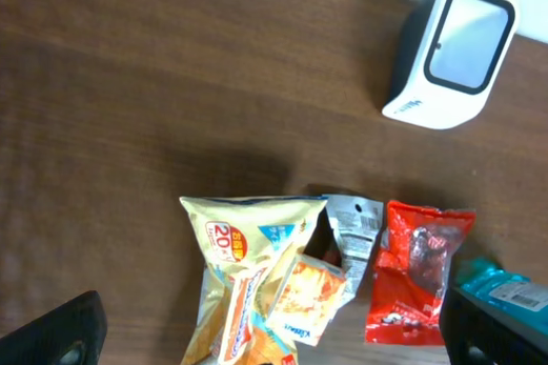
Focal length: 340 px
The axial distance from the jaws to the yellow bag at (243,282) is 14 centimeters.
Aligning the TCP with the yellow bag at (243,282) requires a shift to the left.
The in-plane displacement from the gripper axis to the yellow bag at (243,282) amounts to 3 centimeters left and 12 centimeters down.
